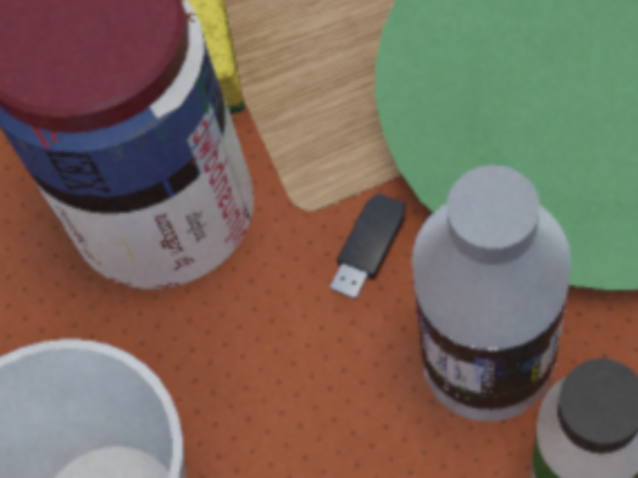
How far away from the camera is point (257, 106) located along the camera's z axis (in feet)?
1.96

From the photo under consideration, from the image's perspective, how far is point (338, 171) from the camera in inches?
22.77

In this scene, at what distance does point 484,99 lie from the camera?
582 mm

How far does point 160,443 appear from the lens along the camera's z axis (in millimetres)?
505

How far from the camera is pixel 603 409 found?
1.399ft

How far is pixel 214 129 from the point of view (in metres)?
0.49
